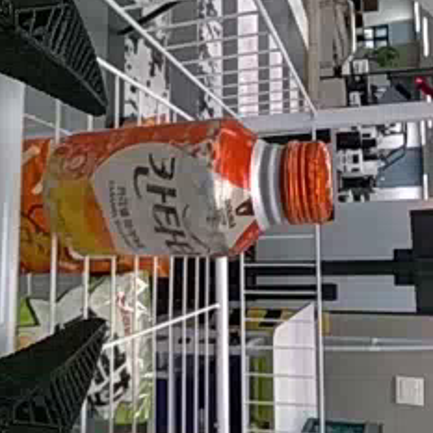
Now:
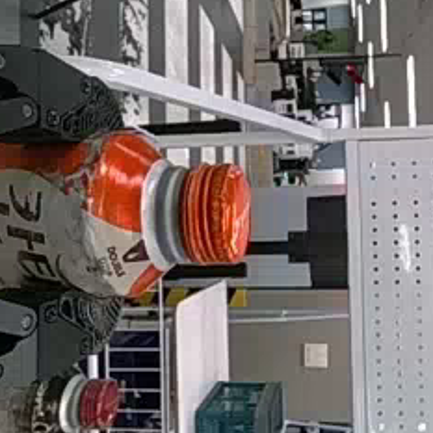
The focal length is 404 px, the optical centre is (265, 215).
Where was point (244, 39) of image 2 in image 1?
[309, 56]
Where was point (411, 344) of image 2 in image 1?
out of view
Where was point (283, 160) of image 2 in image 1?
[347, 179]
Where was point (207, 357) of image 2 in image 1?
[300, 391]
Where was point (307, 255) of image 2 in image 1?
[413, 276]
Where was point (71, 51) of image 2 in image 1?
[152, 66]
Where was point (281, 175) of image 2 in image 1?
[345, 194]
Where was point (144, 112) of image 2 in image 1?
hidden
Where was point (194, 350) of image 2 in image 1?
[289, 383]
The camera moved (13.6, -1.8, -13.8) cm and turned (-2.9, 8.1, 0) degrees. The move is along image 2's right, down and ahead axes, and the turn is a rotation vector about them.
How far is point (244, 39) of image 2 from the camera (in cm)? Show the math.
Same point in image 1: (309, 56)
Lens distortion: small
Corrected for the turn = (309, 56) rotated by (2.9, -8.1, 0) degrees = (252, 33)
Disparity in x = 252 - 244 = 8 px, too small to triangulate
Estimated depth ≈ 619.3 cm
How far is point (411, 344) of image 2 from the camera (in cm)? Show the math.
Same point in image 1: out of view, so can't triangulate
Estimated depth ≈ 49.0 cm
